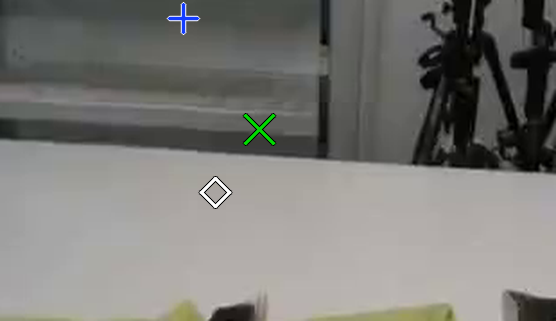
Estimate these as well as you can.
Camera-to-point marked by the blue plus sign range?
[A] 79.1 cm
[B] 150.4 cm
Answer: B
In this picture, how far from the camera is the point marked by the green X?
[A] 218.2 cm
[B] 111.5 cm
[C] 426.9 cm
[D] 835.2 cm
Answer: B
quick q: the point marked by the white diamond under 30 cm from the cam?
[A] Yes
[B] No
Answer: B
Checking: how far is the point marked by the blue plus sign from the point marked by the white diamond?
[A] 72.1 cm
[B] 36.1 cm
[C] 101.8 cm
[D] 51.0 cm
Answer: C
